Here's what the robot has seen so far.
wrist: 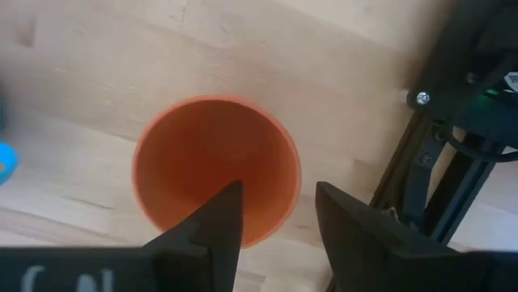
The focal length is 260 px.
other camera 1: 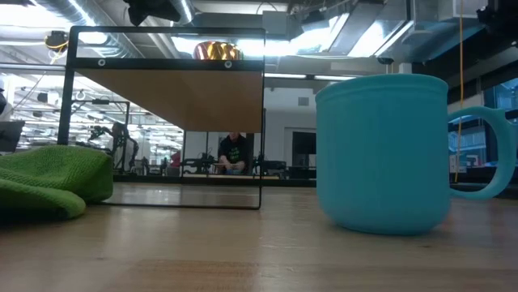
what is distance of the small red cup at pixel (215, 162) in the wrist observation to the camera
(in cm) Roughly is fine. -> 20 cm
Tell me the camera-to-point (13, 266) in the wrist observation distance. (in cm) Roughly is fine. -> 4 cm
